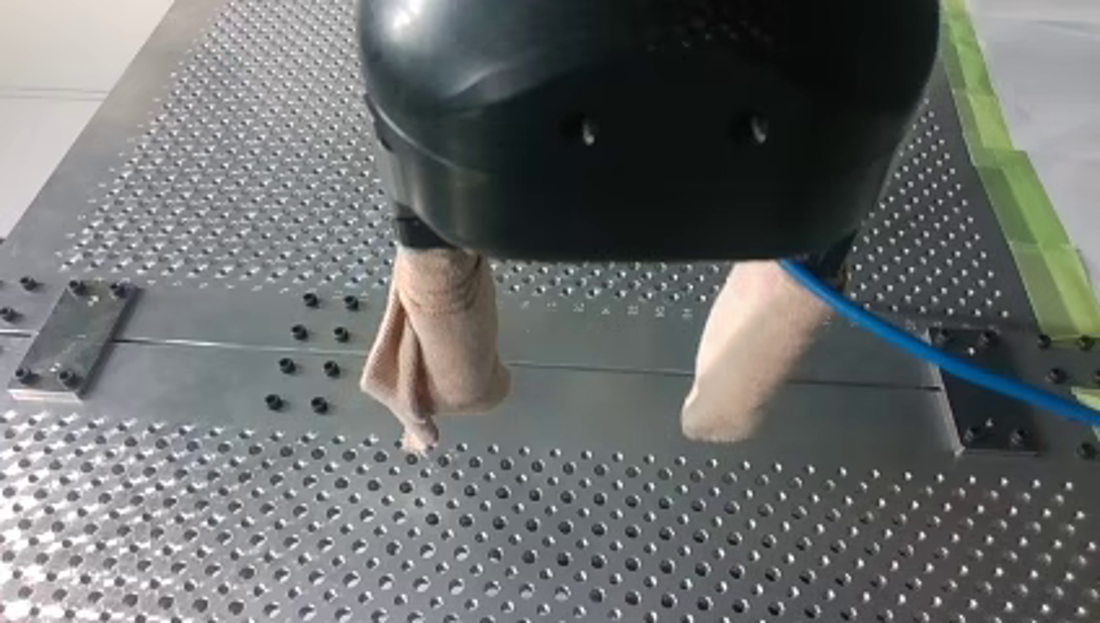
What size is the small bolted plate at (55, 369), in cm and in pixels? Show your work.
True size ≈ 9.6 cm
Edge pixels: (40, 397), (109, 284)
Size in pixels = √((109 − 40)² + (397 − 284)²) = 132 px
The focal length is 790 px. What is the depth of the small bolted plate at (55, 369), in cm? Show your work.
Depth = focal length × true size ÷ size in pixels = 790 × 9.6 ÷ 132 = 57.5 cm
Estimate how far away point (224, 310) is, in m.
0.574
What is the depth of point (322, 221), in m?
0.634
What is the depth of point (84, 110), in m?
1.826
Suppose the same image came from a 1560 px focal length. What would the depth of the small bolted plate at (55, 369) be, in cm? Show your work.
Depth = focal length × true size ÷ size in pixels = 1560 × 9.6 ÷ 132 = 113.5 cm
